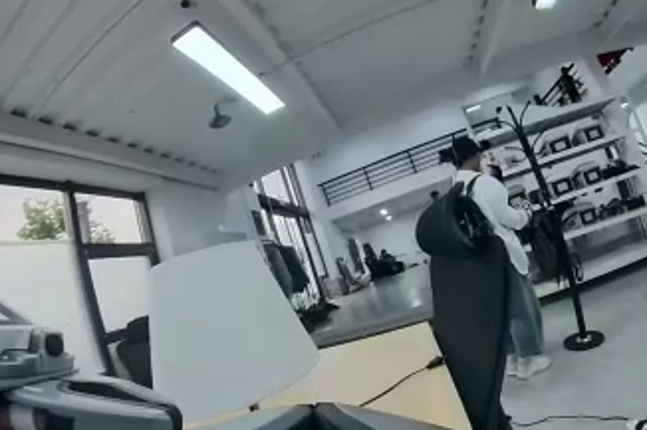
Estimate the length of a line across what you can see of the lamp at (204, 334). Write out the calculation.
True span ≈ 16.6 cm
Edges: (153, 362), (283, 293)
Span in pixels = √((283 - 153)² + (362 - 293)²) = 147 px
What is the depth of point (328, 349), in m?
1.154
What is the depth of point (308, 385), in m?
0.821
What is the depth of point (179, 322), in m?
0.296
